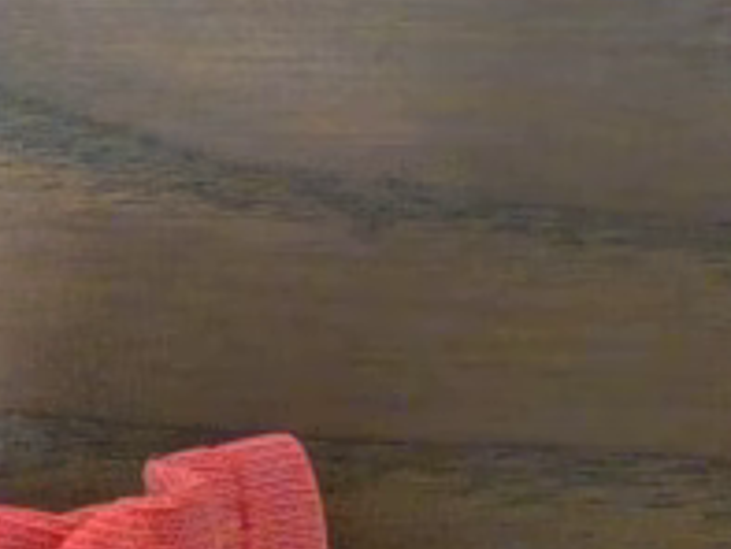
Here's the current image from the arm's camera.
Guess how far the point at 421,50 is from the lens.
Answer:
Around 10.8 centimetres.
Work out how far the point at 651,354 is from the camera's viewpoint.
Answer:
Around 10.6 centimetres.
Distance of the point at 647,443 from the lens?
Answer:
Around 10.5 centimetres.
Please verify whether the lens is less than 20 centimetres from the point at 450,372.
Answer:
Yes.
